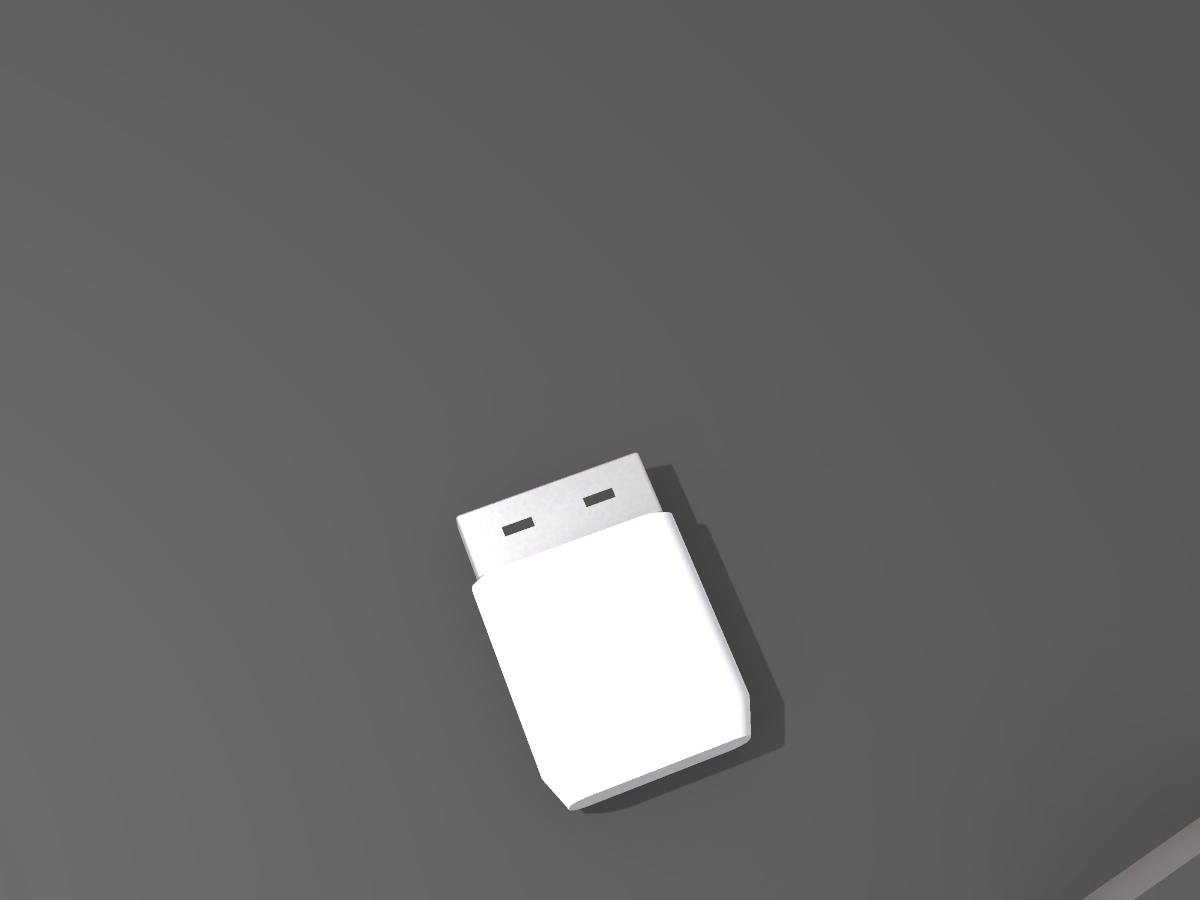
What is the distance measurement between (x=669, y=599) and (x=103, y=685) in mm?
93

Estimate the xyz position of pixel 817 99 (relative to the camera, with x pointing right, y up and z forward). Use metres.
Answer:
(0.041, 0.066, 0.295)

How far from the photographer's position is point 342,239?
28.2 centimetres

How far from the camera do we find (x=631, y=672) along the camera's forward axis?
24.2 cm

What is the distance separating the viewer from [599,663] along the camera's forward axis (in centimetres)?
24.2

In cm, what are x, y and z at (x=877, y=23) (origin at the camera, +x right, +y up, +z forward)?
(5.4, 8.3, 30.1)

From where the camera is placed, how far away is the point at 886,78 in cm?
29.7

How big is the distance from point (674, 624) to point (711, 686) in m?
0.011

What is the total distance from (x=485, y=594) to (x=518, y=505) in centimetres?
1.6

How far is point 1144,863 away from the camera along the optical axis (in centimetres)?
23.2

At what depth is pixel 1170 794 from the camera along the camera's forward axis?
24.6cm

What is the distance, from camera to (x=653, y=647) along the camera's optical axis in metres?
0.243

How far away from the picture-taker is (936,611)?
25.7 centimetres

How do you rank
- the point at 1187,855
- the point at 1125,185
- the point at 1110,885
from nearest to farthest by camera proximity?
the point at 1187,855, the point at 1110,885, the point at 1125,185

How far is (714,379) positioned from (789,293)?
2.2 cm

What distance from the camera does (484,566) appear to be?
9.85 inches

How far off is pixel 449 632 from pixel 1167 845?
4.58 inches

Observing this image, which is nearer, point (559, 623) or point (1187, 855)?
point (1187, 855)

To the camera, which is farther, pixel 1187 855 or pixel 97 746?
pixel 97 746

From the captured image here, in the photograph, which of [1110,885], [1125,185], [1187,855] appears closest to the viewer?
[1187,855]

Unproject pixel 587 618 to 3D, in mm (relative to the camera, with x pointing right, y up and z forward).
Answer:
(-2, -27, 245)

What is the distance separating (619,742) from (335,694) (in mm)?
48
